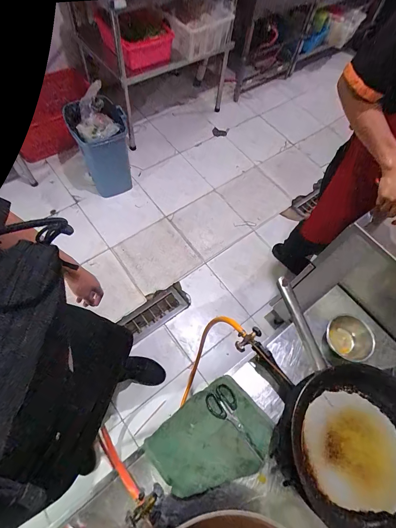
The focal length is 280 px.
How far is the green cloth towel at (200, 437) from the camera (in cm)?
70.3
